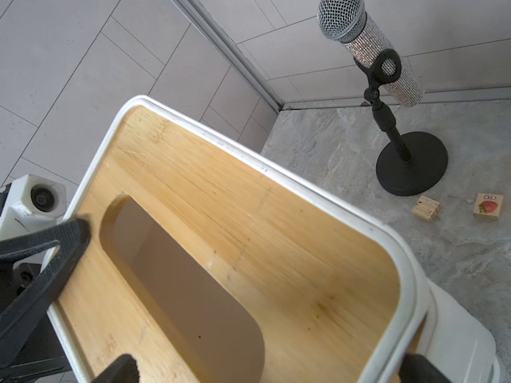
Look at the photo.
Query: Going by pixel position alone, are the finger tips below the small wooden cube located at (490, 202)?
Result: Yes
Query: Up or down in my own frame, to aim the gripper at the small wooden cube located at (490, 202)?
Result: Down
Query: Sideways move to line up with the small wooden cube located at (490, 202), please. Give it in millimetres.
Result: Right: 305 mm
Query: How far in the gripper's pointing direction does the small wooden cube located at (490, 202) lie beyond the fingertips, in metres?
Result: 0.307 m
